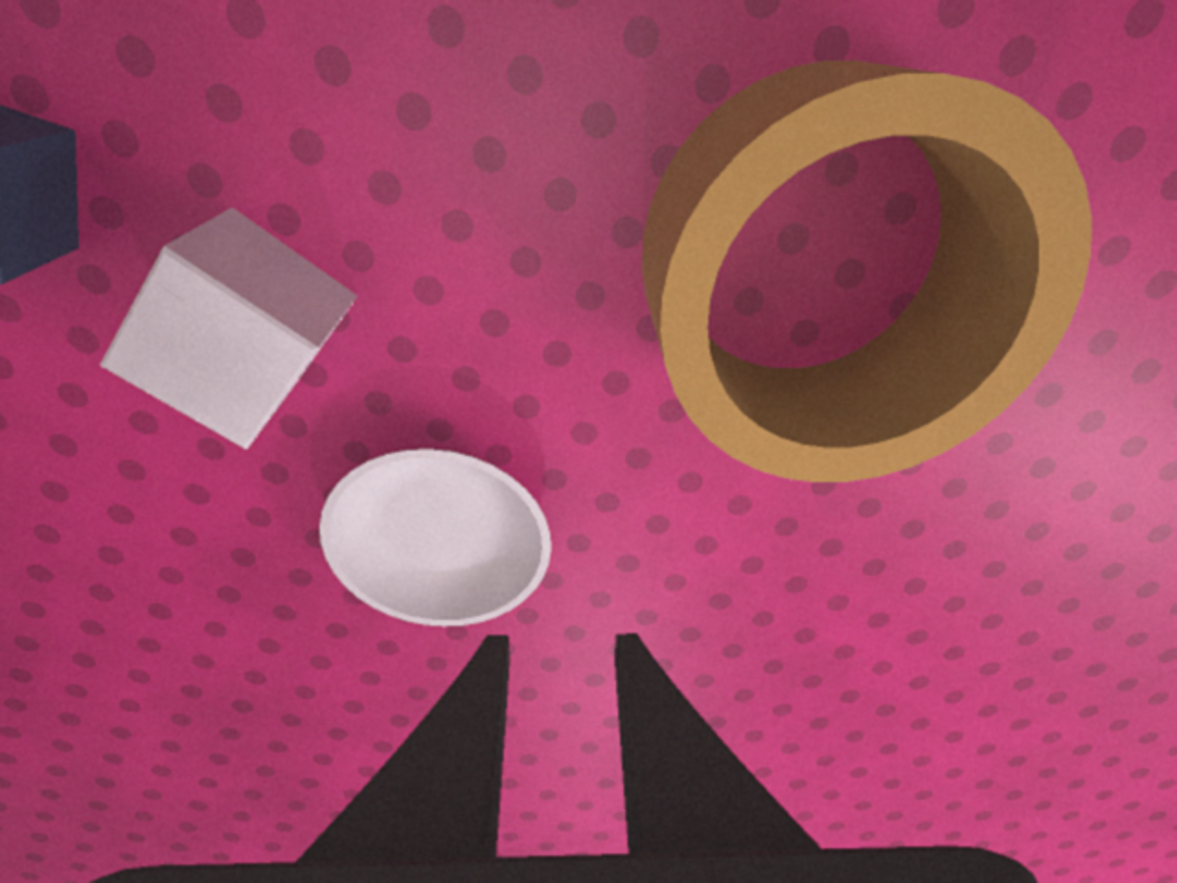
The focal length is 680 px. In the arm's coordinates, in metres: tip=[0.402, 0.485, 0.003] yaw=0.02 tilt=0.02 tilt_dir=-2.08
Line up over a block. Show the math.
Block: pixel (227, 324)
Where the gripper would land: (564, 437)
Error right in the picture ≈ -0.083 m
Error up in the picture ≈ 0.056 m
Picture right, in the arm's axes = (cos(yaw), sin(yaw)) = (cos(0.02), sin(0.02)) = (1.000, 0.020)
Picture up, in the arm's axes = (-sin(yaw), cos(yaw)) = (-0.020, 1.000)
Move = error right × picture right + error up × picture up = -0.083 × (1.000, 0.020) + 0.056 × (-0.020, 1.000) = (-0.084, 0.054) m
Target = tip + move = (0.402, 0.485) + (-0.084, 0.054) = (0.318, 0.539) m
Length of the move = √((-0.084)² + 0.054²) = 0.100 m
Lined up to begin with (within 0.02 m)? 0.100 ≥ 0.02, so no
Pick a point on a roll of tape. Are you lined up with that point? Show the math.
Roll of tape: pixel (962, 302)
Where the gripper would land: (564, 437)
Error right in the picture ≈ 0.108 m
Error up in the picture ≈ 0.058 m
Picture right, in the arm's axes = (cos(yaw), sin(yaw)) = (cos(0.02), sin(0.02)) = (1.000, 0.020)
Picture up, in the arm's axes = (-sin(yaw), cos(yaw)) = (-0.020, 1.000)
Move = error right × picture right + error up × picture up = 0.108 × (1.000, 0.020) + 0.058 × (-0.020, 1.000) = (0.107, 0.060) m
Target = tip + move = (0.402, 0.485) + (0.107, 0.060) = (0.509, 0.545) m
Length of the move = √(0.107² + 0.060²) = 0.123 m
Lined up (within 0.02 m)? 0.123 ≥ 0.02, so no
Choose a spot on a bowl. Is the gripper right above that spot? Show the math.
Bowl: pixel (434, 538)
Where the gripper would land: (564, 437)
Error right in the picture ≈ -0.047 m
Error up in the picture ≈ -0.041 m
Picture right, in the arm's axes = (cos(yaw), sin(yaw)) = (cos(0.02), sin(0.02)) = (1.000, 0.020)
Picture up, in the arm's axes = (-sin(yaw), cos(yaw)) = (-0.020, 1.000)
Move = error right × picture right + error up × picture up = -0.047 × (1.000, 0.020) + (-0.041) × (-0.020, 1.000) = (-0.046, -0.042) m
Target = tip + move = (0.402, 0.485) + (-0.046, -0.042) = (0.356, 0.443) m
Length of the move = √((-0.046)² + (-0.042)²) = 0.062 m
Lined up (within 0.02 m)? 0.062 ≥ 0.02, so no
